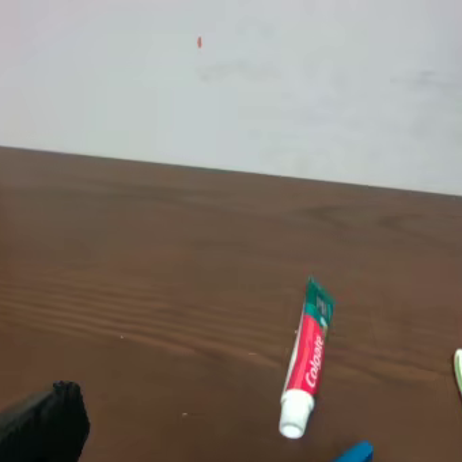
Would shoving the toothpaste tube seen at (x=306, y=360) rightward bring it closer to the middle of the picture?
no

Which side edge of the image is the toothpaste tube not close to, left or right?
left

